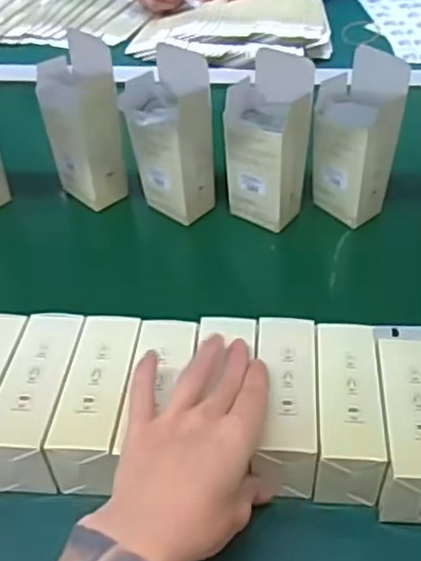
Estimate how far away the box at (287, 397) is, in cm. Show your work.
Endpoints: (291, 318), (284, 497)
True size: about 12.3 cm
Apparent size = sqrt((291 - 284)^2 + (497 - 318)^2) = 179 px
Focal length: about 660 px
Distance from the camera = focal length * true size / apparent size = 660 * 12.3 / 179 = 45.4 cm
